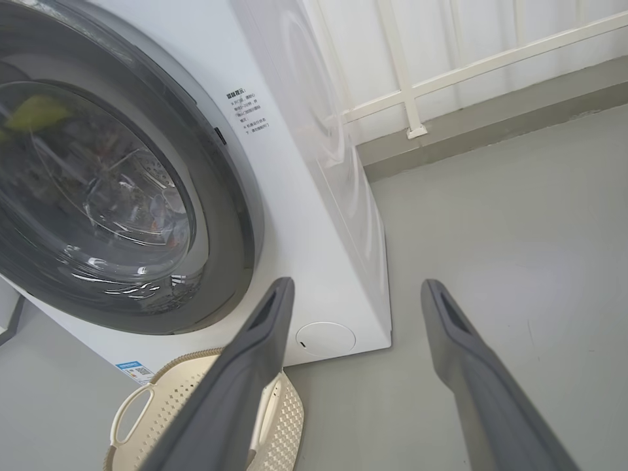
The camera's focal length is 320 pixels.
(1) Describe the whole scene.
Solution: A white front-loading washing machine with a dark round door stands on a plain gray floor, with a perforated cream basket in front of it. A pale railing runs along a low raised ledge behind it. Two dark gripper fingers reach into view from the bottom.
(2) Which would the camera see as farther away: the white railing at pixel (452,72) or the point at (524,252)?
Solution: The white railing at pixel (452,72).
(3) how about the point at (411,129), is it farther than 0.42 meters from the camera
Solution: Yep.
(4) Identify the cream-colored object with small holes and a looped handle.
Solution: It is a plastic laundry basket.
(5) I want the one farther from the camera, the point at (538,358) or the point at (502,40).
Solution: The point at (502,40).
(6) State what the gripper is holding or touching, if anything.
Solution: Nothing; the gripper is open and empty.
(7) Is the point at (502,194) further away from the camera than the point at (284,443)?
Solution: Yep.
